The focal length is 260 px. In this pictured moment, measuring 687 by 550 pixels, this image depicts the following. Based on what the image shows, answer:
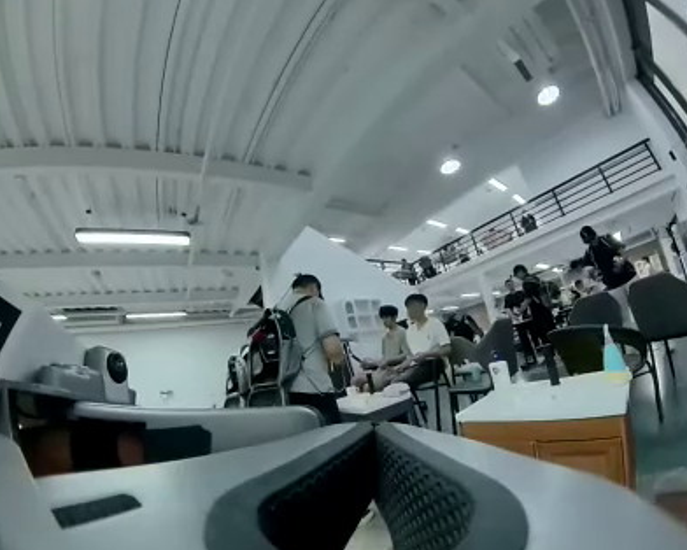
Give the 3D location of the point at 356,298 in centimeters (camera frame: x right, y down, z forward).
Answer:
(25.2, 46.1, 514.7)

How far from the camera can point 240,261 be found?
389.8cm

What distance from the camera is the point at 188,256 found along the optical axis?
3.497m

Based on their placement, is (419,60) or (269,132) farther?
(269,132)

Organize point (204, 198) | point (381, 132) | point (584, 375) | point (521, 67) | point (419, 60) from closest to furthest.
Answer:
point (584, 375) → point (419, 60) → point (381, 132) → point (204, 198) → point (521, 67)

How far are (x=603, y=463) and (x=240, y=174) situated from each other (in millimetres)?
2789

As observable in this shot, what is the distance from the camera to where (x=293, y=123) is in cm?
197.2

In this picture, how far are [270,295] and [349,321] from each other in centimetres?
166.9

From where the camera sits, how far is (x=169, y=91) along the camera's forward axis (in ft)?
4.749

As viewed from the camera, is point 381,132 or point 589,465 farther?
point 381,132

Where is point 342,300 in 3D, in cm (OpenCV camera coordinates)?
(-2.2, 47.2, 492.5)

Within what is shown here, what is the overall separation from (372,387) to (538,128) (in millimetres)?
7069

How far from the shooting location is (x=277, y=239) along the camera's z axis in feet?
11.060

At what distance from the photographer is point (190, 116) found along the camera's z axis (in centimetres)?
167.4

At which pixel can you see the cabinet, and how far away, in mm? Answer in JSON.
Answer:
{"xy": [568, 435], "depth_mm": 538}

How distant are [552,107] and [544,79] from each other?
3.337ft

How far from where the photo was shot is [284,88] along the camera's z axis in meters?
1.659

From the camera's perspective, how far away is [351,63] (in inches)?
60.61
